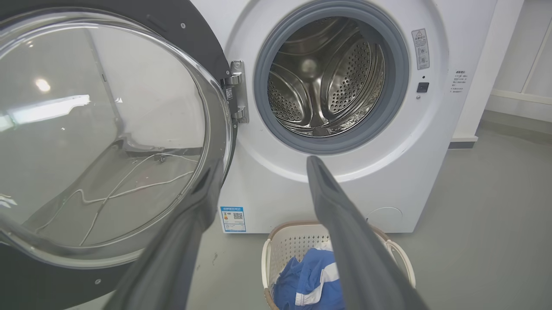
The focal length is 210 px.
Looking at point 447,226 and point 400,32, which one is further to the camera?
point 447,226

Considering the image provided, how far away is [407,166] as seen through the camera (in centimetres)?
53.9

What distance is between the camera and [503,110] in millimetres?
1389

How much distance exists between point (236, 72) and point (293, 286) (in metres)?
0.51

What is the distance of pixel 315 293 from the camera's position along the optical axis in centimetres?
44.2

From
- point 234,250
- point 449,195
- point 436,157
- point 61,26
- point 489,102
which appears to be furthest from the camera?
point 489,102

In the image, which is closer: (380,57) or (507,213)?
(380,57)

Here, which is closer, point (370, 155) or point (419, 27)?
point (419, 27)

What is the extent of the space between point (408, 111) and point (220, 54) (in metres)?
0.43

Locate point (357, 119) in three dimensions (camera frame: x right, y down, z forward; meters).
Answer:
(0.214, -0.078, 0.539)

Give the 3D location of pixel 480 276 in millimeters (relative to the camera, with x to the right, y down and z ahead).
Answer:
(574, 352, 547)

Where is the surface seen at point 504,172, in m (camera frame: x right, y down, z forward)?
(1.096, 0.104, 0.941)

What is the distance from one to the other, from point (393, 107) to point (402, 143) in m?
0.10

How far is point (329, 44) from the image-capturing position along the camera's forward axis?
762 mm

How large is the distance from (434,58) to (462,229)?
0.61m

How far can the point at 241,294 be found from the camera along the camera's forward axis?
546 millimetres

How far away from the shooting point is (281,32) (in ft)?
1.40

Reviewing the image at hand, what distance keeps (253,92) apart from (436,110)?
1.370 feet

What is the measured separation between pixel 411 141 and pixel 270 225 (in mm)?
457

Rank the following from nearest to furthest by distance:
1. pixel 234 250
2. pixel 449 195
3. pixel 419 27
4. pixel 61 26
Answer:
pixel 61 26
pixel 419 27
pixel 234 250
pixel 449 195

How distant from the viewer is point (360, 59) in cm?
75.7

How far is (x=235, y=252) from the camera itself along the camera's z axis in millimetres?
658

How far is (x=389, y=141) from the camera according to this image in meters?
0.53
